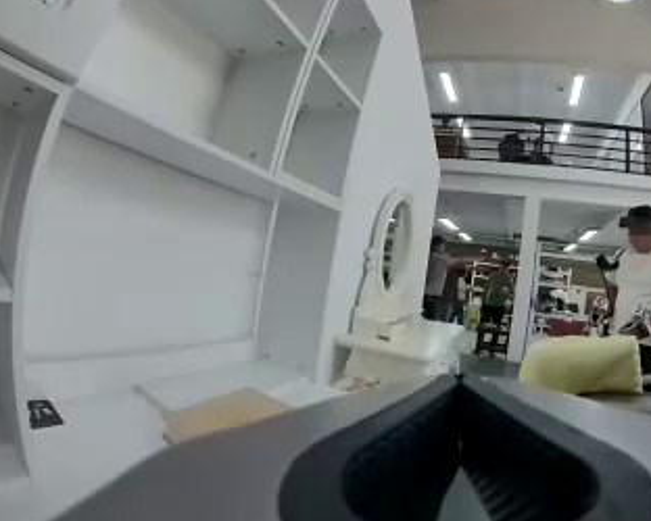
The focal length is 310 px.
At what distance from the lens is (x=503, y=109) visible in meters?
4.623

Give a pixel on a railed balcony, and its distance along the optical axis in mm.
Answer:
[612,142], 3102 mm

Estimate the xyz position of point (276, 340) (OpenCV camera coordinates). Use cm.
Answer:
(-15.7, 24.7, 102.5)

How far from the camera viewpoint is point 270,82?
71.1 centimetres

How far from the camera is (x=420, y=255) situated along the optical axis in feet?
8.015

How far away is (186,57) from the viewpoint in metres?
0.692

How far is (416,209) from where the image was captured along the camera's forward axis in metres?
2.250

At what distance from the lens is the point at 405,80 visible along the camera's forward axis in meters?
1.756

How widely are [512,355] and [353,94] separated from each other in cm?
411.9

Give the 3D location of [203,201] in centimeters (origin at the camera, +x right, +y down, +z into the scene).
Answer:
(-32.7, -14.9, 86.5)

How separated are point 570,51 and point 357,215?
4.844 m

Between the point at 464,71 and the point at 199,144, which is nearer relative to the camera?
the point at 199,144

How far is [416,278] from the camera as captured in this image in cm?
237.8

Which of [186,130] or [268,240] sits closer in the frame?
[186,130]

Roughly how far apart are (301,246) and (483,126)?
458.4cm

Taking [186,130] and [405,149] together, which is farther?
[405,149]

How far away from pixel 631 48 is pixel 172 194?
6050 mm

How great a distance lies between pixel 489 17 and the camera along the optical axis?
12.620ft
